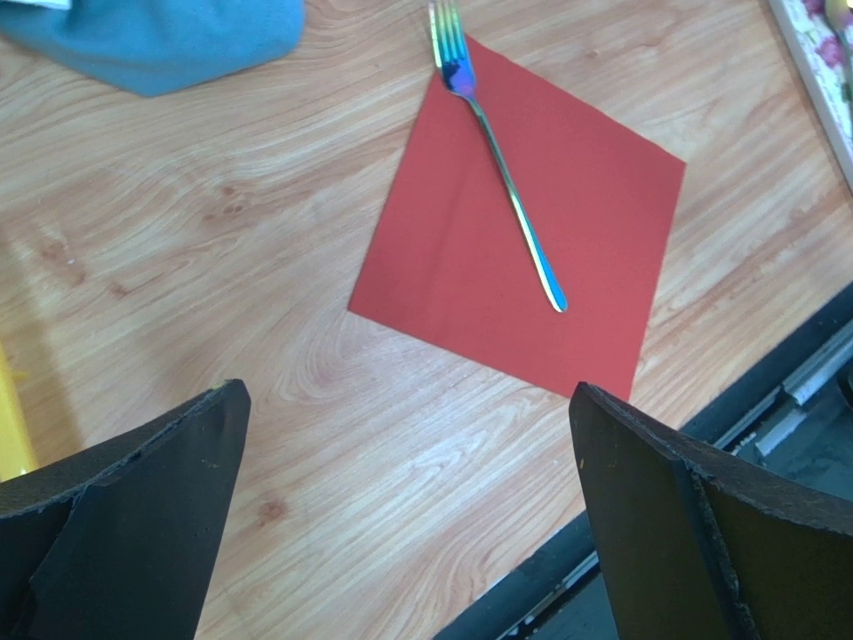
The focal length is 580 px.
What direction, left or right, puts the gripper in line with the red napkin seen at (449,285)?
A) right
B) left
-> A
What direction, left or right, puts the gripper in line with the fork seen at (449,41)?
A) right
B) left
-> A
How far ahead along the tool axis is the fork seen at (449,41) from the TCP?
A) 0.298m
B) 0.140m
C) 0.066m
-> A
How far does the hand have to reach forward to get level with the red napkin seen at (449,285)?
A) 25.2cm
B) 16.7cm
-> B
